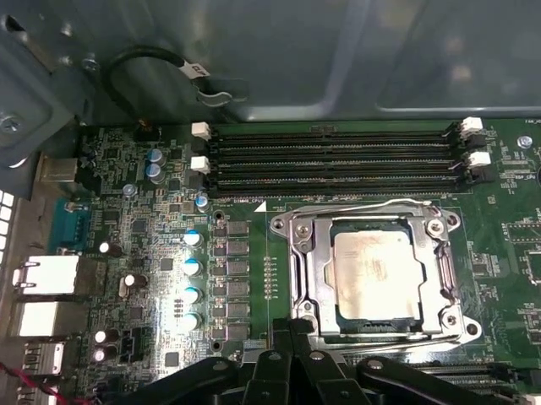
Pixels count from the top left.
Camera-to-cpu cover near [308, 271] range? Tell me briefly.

About 16.8 centimetres.

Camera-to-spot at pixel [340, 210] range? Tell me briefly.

About 17.9 centimetres.

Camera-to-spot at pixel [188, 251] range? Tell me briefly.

About 17.6 centimetres.

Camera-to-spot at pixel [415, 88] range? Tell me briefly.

About 17.4 centimetres.

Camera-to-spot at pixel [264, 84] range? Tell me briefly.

About 17.4 centimetres.

